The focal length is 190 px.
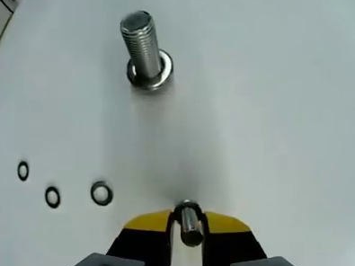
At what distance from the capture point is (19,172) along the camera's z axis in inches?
5.41

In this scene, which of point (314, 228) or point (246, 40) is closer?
point (314, 228)

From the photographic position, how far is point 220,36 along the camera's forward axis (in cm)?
16.4

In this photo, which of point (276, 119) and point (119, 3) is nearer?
point (276, 119)

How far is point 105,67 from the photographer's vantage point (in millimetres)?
159

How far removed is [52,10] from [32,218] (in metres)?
0.269

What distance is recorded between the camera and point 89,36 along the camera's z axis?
0.555ft

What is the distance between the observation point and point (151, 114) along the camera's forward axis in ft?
0.482

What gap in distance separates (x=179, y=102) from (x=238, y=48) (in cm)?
8.0

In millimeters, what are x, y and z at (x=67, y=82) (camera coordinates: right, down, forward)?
(-105, -48, 157)

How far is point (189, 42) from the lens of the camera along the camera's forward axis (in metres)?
0.162

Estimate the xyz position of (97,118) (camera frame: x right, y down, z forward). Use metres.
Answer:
(-0.066, -0.012, 0.147)

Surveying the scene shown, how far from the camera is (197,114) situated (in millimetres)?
146

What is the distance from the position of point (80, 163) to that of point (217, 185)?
10.8cm

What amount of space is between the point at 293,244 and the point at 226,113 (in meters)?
0.128

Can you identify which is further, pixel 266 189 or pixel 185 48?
pixel 185 48

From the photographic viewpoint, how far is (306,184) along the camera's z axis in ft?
0.428

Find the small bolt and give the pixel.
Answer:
[189, 222]
